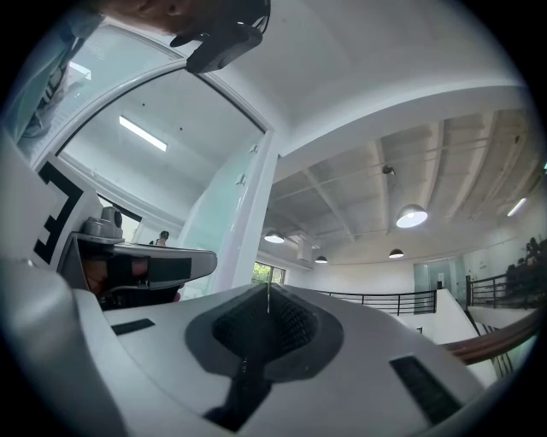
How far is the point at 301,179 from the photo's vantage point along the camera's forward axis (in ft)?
9.278

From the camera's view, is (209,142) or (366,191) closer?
(209,142)

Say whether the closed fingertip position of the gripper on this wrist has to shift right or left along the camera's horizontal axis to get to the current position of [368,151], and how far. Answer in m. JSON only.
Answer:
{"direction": "right", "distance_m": 1.856}

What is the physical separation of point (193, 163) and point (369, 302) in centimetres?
706.4

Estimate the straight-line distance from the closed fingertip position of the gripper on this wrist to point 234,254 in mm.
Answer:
499

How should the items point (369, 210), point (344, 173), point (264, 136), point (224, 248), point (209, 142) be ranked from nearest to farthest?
point (224, 248) < point (264, 136) < point (209, 142) < point (344, 173) < point (369, 210)

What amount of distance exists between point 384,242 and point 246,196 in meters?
5.587

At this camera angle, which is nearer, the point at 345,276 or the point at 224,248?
the point at 224,248

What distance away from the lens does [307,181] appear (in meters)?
2.836

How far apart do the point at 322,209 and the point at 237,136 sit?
287.5 cm

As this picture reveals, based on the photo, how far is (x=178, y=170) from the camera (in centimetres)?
280.1

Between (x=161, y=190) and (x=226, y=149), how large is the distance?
1891mm

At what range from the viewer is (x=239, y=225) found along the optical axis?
2.024ft

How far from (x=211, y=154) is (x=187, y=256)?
298.2 cm

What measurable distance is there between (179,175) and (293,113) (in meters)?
3.065

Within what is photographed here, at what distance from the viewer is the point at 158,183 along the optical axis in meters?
2.455

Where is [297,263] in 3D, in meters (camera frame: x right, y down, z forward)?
(0.946, 1.673, 4.868)

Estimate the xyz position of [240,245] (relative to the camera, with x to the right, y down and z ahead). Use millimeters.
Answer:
(-152, 117, 594)

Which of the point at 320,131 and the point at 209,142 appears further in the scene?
the point at 209,142

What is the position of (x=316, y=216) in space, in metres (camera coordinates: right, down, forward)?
(1.387, -0.137, 3.960)

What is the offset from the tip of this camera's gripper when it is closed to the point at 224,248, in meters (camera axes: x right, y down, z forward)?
(-0.214, 0.075, 0.454)

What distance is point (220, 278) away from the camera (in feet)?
1.656

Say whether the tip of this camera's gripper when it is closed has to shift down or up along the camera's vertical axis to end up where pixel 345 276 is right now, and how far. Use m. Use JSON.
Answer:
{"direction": "down", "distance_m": 2.166}

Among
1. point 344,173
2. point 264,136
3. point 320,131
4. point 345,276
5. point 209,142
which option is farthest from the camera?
point 345,276

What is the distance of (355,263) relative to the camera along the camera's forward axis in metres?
4.479

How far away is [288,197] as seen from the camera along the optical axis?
3430mm

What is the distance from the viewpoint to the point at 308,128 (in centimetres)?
98.0
